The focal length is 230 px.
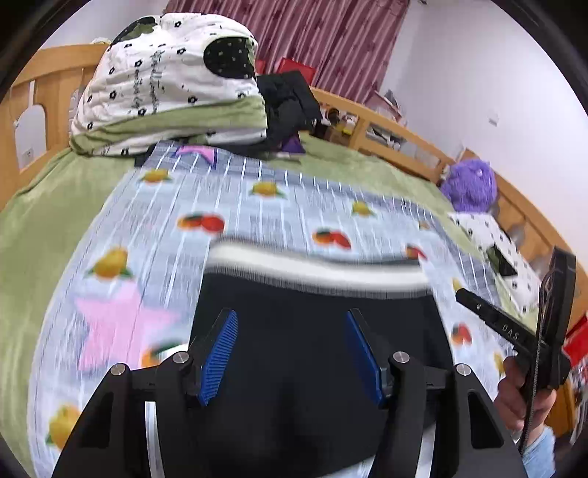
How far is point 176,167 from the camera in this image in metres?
0.447

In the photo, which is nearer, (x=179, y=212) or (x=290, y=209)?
(x=179, y=212)

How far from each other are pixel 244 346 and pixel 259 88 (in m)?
0.807

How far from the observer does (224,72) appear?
41.7 cm

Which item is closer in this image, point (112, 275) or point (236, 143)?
point (112, 275)

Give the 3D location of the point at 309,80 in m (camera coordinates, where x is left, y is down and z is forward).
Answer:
(-0.178, -1.644, 1.658)

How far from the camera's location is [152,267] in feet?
0.893

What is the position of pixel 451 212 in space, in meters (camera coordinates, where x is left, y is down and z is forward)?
(-0.889, -0.236, 1.002)

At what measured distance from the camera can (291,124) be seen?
24.37 inches

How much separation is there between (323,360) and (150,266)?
25.2cm

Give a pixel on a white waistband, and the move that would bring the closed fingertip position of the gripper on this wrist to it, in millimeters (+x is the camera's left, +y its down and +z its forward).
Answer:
[316,267], offset (-33, -20, 152)

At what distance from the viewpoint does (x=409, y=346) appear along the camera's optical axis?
0.244m

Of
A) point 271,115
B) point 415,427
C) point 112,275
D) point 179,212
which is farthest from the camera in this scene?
point 271,115

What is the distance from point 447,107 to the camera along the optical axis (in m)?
1.242

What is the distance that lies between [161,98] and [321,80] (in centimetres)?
203.2

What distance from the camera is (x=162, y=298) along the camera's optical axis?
0.246 metres

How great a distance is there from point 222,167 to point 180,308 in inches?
15.06

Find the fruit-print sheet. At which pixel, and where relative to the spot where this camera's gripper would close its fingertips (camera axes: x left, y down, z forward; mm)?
(154, 228), offset (221, -79, 190)

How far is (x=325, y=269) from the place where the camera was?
28.4 centimetres

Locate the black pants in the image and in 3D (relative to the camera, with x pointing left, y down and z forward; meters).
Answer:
(316, 353), at (-0.027, 0.100, 0.214)
